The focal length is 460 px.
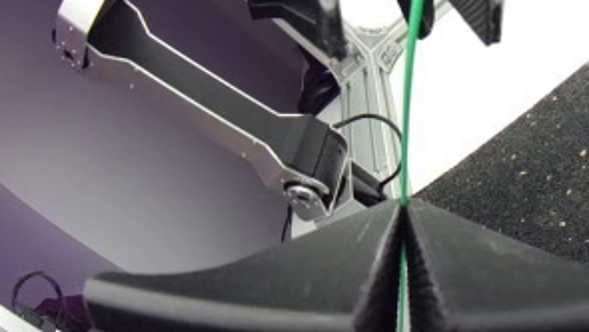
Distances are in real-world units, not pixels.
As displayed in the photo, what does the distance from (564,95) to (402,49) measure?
0.40 m

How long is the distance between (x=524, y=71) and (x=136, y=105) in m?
1.57

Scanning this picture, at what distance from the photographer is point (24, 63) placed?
1403mm

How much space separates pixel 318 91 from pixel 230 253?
0.94 m

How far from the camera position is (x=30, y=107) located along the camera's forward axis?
1351mm

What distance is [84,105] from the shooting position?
1.54 meters

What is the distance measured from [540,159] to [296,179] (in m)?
0.23

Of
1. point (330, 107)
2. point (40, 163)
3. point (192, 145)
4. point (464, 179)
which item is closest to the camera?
point (464, 179)

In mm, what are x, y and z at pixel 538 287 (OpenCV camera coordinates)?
(27, 15, 46)

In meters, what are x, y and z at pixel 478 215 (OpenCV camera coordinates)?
(0.172, 0.051, 0.409)

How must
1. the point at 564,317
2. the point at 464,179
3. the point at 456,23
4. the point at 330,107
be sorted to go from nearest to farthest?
the point at 564,317
the point at 464,179
the point at 456,23
the point at 330,107

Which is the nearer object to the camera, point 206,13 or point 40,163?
point 40,163

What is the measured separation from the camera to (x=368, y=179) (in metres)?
0.49

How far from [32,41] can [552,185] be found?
1.73 m

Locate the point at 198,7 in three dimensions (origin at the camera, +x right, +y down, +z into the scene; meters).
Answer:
(-0.605, -0.911, 2.566)

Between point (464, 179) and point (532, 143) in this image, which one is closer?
point (532, 143)

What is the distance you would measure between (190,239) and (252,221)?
0.34 m

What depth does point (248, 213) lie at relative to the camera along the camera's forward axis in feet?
6.20

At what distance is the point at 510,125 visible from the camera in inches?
17.05

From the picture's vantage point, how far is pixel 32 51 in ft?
4.78

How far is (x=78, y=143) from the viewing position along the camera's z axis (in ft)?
4.73

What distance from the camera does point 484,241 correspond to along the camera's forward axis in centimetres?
6.8

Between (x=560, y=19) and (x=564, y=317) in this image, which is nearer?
(x=564, y=317)
